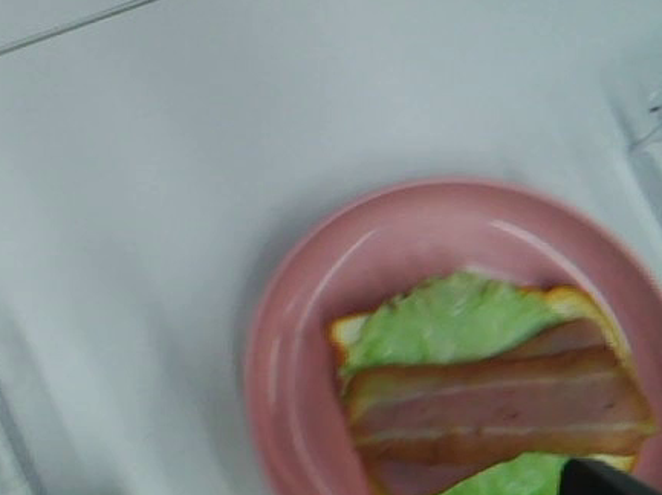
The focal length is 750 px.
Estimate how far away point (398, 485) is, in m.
0.330
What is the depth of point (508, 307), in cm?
34.8
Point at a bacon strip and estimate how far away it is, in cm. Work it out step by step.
Pixel: (572, 402)
Edge pixels: (349, 418), (643, 398)
Apparent size = √((643 − 349)² + (418 − 398)²) = 295 px
Physical size ≈ 13.3 cm
Depth = focal length × physical size ÷ apparent size = 750 × 13.3 ÷ 295 = 33.8 cm
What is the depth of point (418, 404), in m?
0.336
